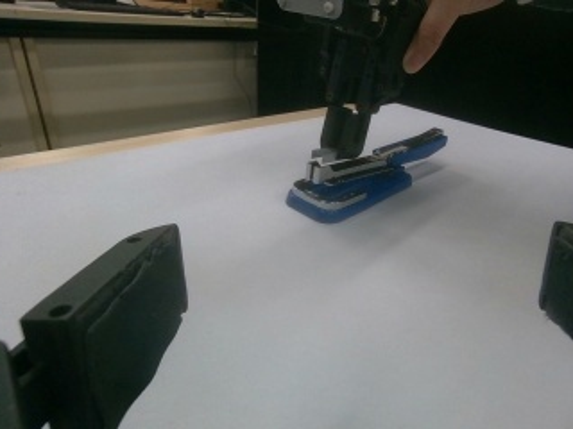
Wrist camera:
<question>Quick check: how far is point (264, 199) from point (335, 283)? In cm, please.</question>
<answer>12.6 cm.</answer>
<question>Compared with point (396, 118), is point (76, 18) closer to the camera? (Y/N)</question>
<answer>N.</answer>
<question>In this picture, how far from the camera is point (335, 283)? In cm, please.</question>
<answer>24.7 cm.</answer>
<question>Depth estimate for point (310, 256), please. In cm, please.</question>
<answer>27.3 cm.</answer>
